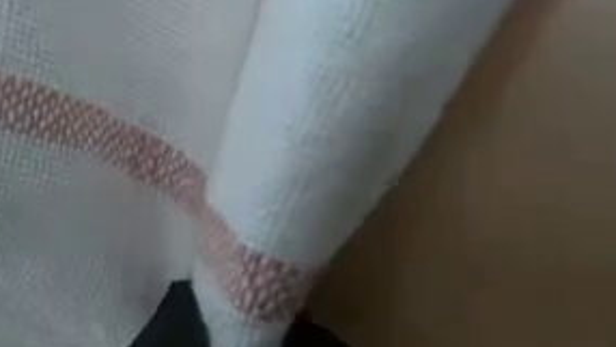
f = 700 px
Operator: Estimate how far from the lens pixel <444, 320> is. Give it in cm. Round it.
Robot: Approximately 11 cm.
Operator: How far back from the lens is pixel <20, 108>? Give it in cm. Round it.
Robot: Approximately 12 cm.
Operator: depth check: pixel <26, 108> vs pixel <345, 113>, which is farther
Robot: Pixel <26, 108>.
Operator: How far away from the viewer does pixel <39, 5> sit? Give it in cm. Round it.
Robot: Approximately 12 cm.
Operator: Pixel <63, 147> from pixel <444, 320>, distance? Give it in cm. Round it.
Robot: Approximately 7 cm.
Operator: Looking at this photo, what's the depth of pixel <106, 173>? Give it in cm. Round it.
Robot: Approximately 12 cm.
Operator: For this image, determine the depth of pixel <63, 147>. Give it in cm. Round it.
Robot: Approximately 12 cm.
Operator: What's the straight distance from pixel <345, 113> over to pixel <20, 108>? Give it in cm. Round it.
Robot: Approximately 6 cm.
